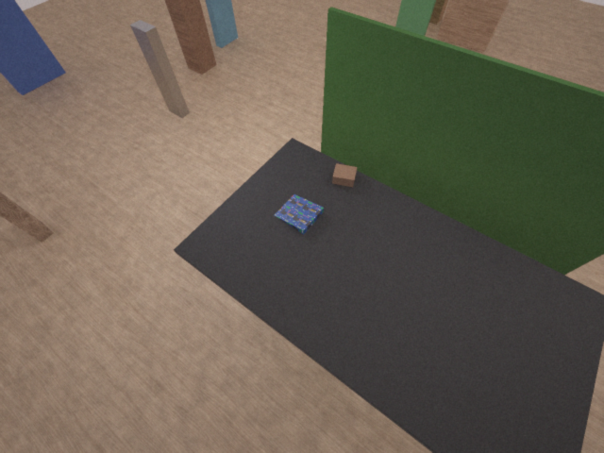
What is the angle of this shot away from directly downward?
Roughly 32°.

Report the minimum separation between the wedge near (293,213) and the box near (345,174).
Roughly 4.6 inches.

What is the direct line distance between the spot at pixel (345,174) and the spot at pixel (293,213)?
Roughly 9.2 inches.

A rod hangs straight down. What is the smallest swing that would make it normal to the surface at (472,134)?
Roughly 90°.

